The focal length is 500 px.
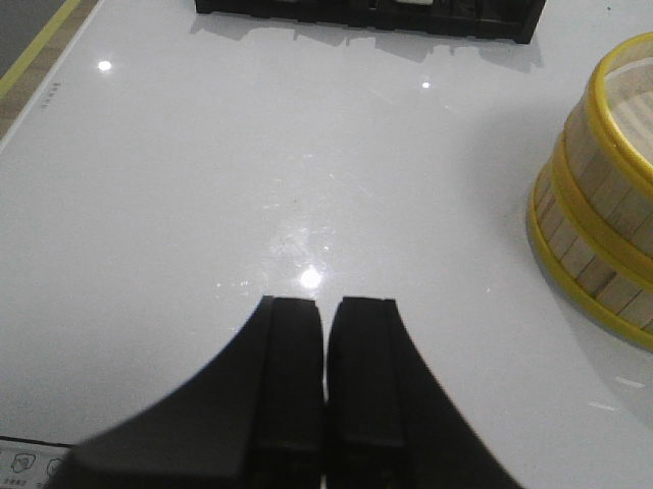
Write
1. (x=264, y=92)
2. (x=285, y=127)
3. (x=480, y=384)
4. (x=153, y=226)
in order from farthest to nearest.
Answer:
1. (x=264, y=92)
2. (x=285, y=127)
3. (x=153, y=226)
4. (x=480, y=384)

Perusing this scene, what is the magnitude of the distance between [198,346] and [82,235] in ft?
0.472

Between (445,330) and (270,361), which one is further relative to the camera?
(445,330)

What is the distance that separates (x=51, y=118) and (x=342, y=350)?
0.502 meters

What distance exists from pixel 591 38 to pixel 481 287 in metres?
0.405

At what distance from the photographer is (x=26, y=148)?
0.470 m

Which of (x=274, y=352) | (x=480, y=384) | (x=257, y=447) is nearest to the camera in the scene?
(x=257, y=447)

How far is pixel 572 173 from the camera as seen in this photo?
36.3 cm

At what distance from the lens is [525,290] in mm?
393

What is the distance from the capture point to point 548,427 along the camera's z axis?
331mm

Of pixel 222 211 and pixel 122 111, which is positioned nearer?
pixel 222 211

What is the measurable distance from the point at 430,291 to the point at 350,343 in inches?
12.01

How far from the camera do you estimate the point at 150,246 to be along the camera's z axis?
1.335ft

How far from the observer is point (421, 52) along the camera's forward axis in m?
0.585

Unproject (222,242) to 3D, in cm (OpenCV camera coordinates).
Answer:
(-8.6, 1.7, 41.1)

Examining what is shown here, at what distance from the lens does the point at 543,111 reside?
527 mm

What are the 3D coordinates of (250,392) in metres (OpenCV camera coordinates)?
(-0.012, 0.026, 0.077)

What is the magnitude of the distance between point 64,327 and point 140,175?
150 mm

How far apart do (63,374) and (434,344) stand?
25.6 centimetres

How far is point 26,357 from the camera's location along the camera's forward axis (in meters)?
0.346

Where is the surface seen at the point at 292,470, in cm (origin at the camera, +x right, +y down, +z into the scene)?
(-0.5, 3.5, 7.1)

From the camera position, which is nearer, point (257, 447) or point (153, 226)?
point (257, 447)

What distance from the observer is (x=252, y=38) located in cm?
59.3
